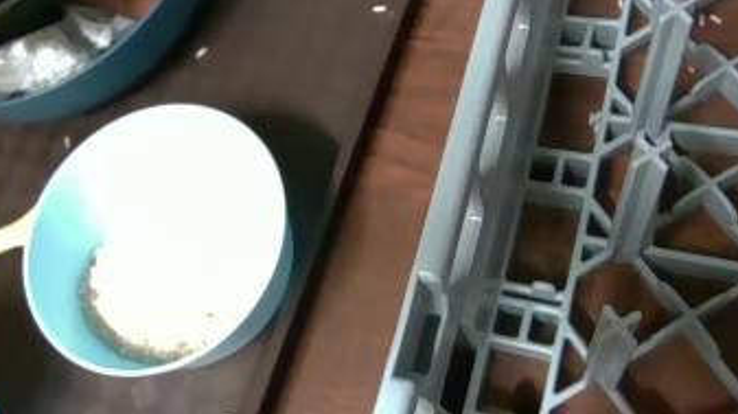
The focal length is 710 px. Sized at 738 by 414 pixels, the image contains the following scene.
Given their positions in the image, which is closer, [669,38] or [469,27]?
[669,38]

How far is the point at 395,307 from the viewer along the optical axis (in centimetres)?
30.7

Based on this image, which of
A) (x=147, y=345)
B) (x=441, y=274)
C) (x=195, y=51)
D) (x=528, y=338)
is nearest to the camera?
(x=441, y=274)

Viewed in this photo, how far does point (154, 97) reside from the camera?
1.250 ft

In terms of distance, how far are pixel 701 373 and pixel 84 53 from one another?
1.062ft

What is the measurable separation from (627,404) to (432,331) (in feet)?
0.309

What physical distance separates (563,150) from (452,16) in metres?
0.099

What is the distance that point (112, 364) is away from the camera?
0.939 ft

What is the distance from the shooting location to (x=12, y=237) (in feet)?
1.188

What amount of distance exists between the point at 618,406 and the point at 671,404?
0.023 meters

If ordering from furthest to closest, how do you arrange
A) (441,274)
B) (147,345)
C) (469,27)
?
(469,27)
(147,345)
(441,274)

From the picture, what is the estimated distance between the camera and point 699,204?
285 millimetres

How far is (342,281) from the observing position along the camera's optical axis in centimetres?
31.7

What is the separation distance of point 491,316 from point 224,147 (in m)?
0.137

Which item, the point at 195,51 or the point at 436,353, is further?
the point at 195,51

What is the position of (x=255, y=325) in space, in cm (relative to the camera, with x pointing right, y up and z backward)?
(-4.8, -5.0, -29.6)

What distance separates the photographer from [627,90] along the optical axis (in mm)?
314

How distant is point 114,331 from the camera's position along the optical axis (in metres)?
0.314

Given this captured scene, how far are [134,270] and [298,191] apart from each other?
0.085 m

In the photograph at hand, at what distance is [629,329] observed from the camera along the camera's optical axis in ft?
0.646

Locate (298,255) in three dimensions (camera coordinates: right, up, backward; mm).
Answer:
(-32, -22, -321)

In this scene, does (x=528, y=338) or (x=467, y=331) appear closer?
(x=467, y=331)

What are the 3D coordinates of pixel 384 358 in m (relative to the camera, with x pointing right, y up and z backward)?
(0.006, -0.064, -0.300)
